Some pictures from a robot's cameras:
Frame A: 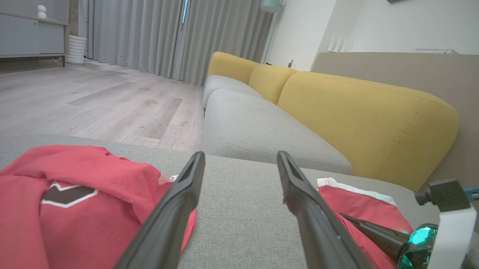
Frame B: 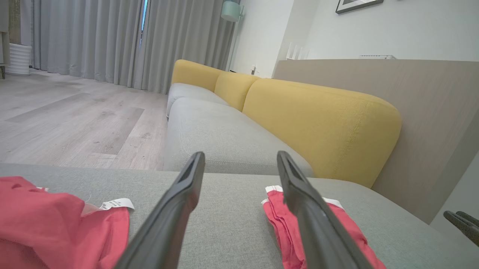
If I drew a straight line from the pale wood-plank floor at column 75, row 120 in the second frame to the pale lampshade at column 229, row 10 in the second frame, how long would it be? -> 2.52 m
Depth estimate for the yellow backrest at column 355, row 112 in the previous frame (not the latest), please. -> 0.83 m
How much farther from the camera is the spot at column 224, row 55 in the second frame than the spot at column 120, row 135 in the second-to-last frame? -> 2.33 m
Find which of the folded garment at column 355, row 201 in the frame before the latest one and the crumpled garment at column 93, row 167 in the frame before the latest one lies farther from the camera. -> the folded garment
